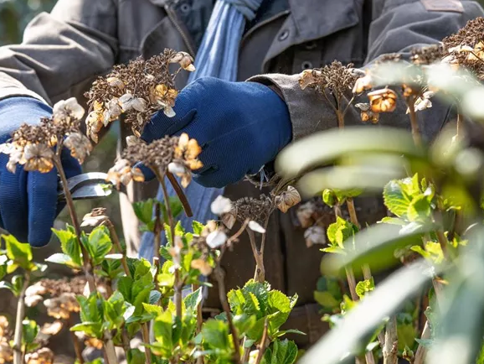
Q1. Can you measure the cut stem near 74,221 to the pruning shears near 74,185?
A1. roughly 0.23 m

Q2. Can you measure the blurred leaf near 357,329 to the blue knitted glove near 226,127?
A2. roughly 0.59 m

Q3. Quick check: the blue knitted glove near 226,127 wider than 0.21 m?
A3. no

